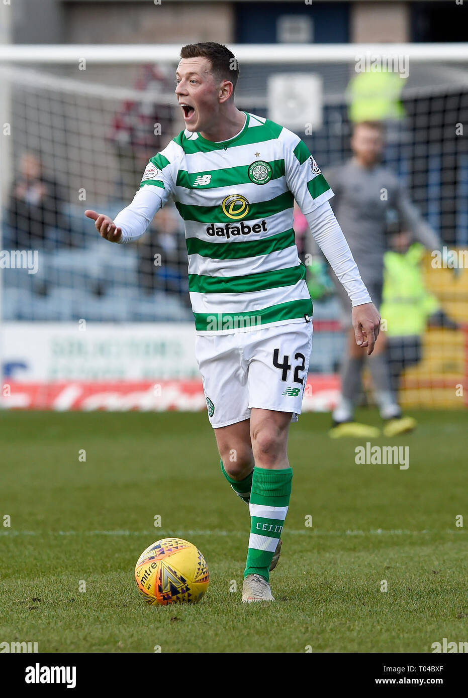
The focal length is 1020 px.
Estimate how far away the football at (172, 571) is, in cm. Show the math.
Edges: (134, 571), (209, 571)
Real span ≈ 28.2 cm
Span in the image = 209 - 134 = 75 px
Distance = focal length · real span / span in the image = 1020 · 28.2 / 75 = 383.5 cm
